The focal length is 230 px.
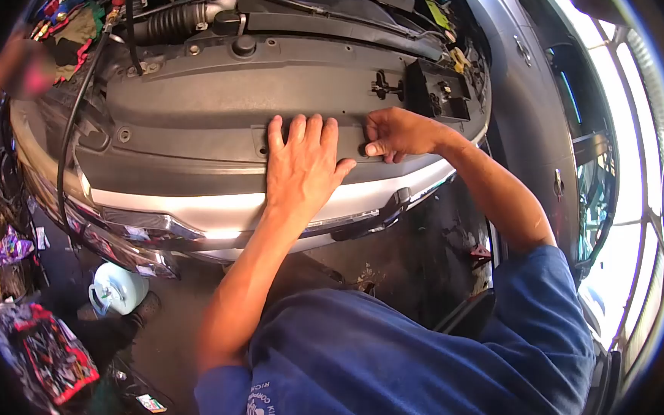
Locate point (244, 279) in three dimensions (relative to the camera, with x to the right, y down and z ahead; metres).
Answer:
(-0.103, 0.086, 0.254)

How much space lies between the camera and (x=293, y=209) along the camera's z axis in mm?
278

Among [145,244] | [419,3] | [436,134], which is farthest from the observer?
[145,244]

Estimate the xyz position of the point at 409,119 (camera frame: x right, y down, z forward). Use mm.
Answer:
(110, -123, 300)

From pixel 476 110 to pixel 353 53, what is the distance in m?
0.47

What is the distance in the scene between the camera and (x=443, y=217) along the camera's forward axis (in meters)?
1.88

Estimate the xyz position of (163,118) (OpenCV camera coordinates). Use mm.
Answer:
(-200, -104, 208)

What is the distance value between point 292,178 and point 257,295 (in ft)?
0.50

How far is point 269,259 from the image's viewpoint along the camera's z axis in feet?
0.89

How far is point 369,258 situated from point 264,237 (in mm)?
1344

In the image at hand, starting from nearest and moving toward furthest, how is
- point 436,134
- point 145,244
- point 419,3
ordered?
point 436,134 → point 419,3 → point 145,244

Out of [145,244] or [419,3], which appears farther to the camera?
[145,244]

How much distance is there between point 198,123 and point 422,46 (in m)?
0.55

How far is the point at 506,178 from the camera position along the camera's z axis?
0.25 metres

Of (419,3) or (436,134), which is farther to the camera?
(419,3)

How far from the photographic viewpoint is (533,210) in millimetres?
225

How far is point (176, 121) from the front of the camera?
0.709 ft

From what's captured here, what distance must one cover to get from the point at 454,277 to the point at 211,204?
2251 mm

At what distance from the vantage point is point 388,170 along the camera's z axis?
44.7 cm

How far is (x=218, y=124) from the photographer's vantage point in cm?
24.6

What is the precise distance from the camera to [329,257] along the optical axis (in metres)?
1.43

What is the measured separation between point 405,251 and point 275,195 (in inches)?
61.47
